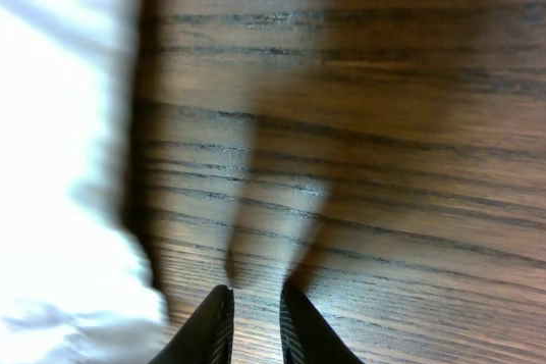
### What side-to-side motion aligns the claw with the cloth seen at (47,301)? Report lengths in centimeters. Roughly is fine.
8cm to the left

